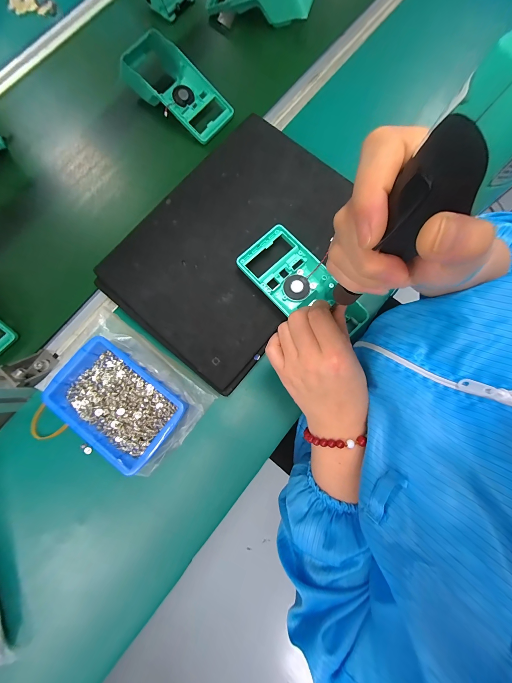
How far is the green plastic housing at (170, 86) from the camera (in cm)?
41.6
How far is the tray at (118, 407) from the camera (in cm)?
31.3
